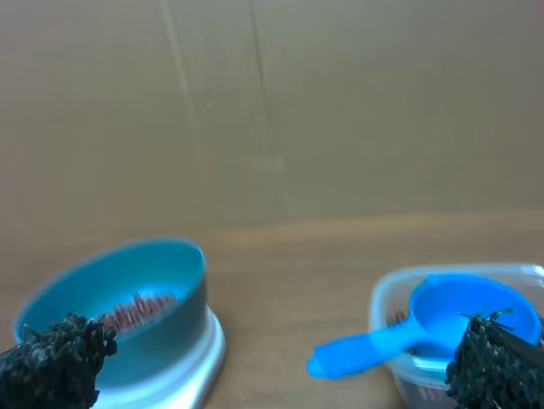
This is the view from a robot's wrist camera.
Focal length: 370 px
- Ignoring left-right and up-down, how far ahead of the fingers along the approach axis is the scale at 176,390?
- 5.7 inches.
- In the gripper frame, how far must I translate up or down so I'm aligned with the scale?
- 8.0 inches down.
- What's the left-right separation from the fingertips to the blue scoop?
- 5.4 inches right.
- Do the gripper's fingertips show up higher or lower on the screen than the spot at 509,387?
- Higher.
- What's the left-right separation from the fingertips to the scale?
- 3.6 inches left.
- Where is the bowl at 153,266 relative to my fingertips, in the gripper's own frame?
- 5.8 inches left, 6.6 inches down, 10.8 inches forward.
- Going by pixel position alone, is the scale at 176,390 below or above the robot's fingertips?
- Below.
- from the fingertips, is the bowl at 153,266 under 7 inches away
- No.
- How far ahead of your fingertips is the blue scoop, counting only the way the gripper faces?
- 6.8 inches.
